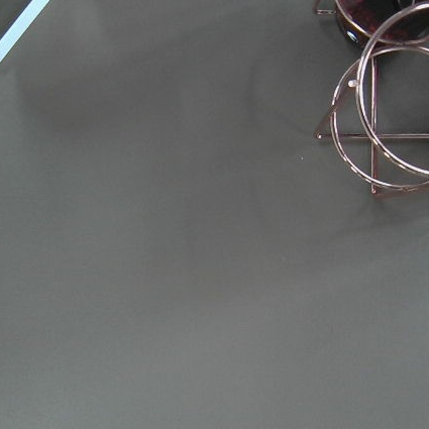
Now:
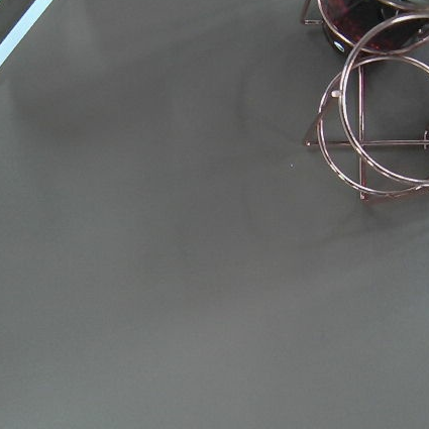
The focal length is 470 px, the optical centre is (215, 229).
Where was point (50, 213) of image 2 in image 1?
[57, 204]
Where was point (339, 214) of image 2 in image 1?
[350, 208]
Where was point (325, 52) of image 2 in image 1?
[338, 44]
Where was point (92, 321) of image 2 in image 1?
[98, 314]
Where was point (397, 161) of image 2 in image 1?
[411, 154]
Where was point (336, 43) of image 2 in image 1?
[350, 34]
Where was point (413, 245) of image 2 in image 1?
[425, 241]
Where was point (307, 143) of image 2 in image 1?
[318, 136]
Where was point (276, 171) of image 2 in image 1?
[286, 163]
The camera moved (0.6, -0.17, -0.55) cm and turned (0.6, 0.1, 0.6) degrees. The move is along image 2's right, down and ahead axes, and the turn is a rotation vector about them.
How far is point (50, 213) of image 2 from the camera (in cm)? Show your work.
Match in image 1: (57, 204)
Lens distortion: small
With the camera's turn undone = (57, 204) rotated by (-0.6, -0.1, -0.6) degrees = (56, 211)
Shift in x = 56 - 50 = 6 px, too small to triangulate
Depth by eye ≈ 35.6 cm
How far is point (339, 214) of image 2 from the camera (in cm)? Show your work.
Match in image 1: (350, 208)
Lens distortion: small
With the camera's turn undone = (350, 208) rotated by (-0.6, -0.1, -0.6) degrees = (349, 212)
Shift in x = 349 - 339 = 10 px
Pixels from centre = 349 - 215 = 134 px
Depth = (focal length · move right - pixels from centre · move ahead) / shift = (470 · 0.6 - 134 · (-0.55)) / 10 = (282 - (-73.7)) / 10 = 355.7 / 10 = 35.6 cm
